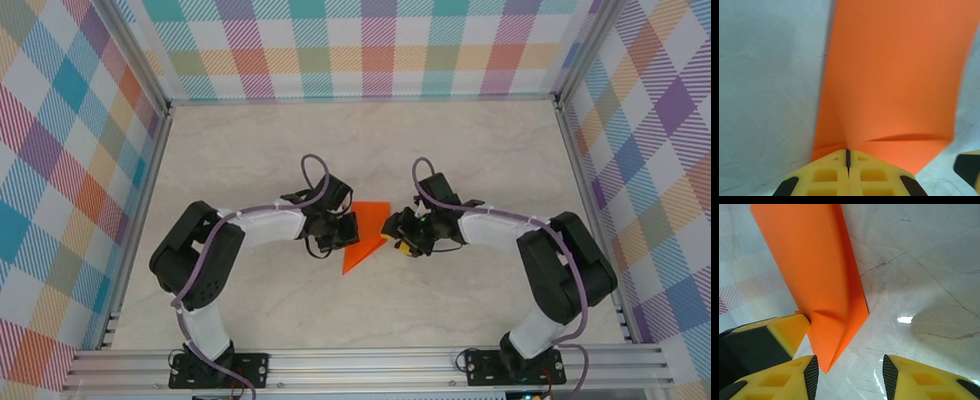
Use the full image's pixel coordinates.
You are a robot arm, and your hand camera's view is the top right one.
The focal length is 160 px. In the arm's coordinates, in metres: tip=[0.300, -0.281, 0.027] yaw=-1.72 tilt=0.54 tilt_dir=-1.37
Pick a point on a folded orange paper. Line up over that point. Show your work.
Folded orange paper: pixel (890, 81)
Where the gripper would land: (842, 153)
Offset right in the image ≈ 0.032 m
Offset up in the image ≈ 0.042 m
Image right, in the arm's axes = (cos(yaw), sin(yaw)) = (cos(-1.72), sin(-1.72)) = (-0.149, -0.989)
Image up, in the arm's axes = (-sin(yaw), cos(yaw)) = (0.989, -0.149)
Move = offset right * image right + offset up * image up = 0.032 * (-0.149, -0.989) + 0.042 * (0.989, -0.149) = (0.037, -0.038) m
Target = tip + move = (0.300, -0.281) + (0.037, -0.038) = (0.337, -0.319) m
Length of the move = sqrt(0.037^2 + (-0.038)^2) = 0.053 m
Lined up already (within 0.02 m)? 0.053 >= 0.02, so no
